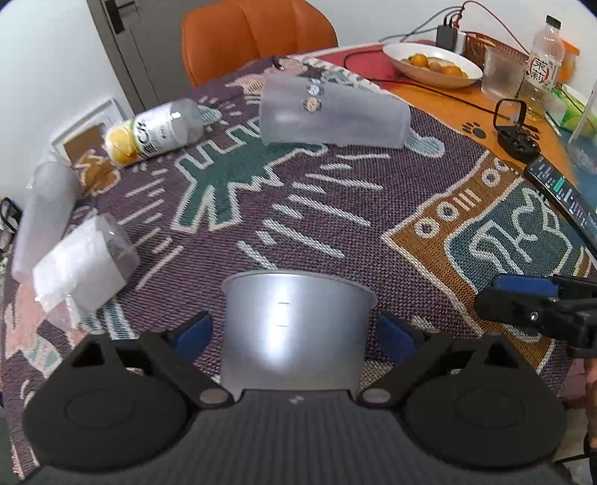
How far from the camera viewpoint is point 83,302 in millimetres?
176

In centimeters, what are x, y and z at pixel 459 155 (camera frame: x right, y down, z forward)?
(17.3, -9.9, 24.6)

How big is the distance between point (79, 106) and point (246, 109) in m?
1.389

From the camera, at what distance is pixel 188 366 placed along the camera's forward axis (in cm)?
7.1

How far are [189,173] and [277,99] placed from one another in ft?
0.408

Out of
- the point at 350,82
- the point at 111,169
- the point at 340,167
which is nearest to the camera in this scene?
the point at 340,167

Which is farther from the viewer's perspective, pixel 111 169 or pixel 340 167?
pixel 111 169

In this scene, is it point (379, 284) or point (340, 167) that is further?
point (340, 167)

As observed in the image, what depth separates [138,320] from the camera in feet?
0.633

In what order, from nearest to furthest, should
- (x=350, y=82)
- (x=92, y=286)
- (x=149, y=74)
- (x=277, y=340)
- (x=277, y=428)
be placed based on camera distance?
(x=277, y=428)
(x=277, y=340)
(x=92, y=286)
(x=350, y=82)
(x=149, y=74)

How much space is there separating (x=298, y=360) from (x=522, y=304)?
0.110 m

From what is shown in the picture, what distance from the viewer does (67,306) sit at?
0.163m

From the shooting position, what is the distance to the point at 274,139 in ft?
0.871

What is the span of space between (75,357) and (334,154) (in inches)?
10.61

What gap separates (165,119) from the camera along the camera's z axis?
0.268 metres

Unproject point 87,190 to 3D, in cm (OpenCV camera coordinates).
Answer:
(-28.5, -8.0, 29.7)

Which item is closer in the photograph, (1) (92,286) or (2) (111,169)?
(1) (92,286)

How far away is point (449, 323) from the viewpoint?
0.166m

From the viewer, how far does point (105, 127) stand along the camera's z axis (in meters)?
1.146

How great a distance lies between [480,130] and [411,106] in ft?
0.378

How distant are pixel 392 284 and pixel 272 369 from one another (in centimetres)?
11.6

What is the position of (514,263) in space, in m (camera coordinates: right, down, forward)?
(0.184, 0.012, 0.180)

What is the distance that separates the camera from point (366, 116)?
0.238 metres
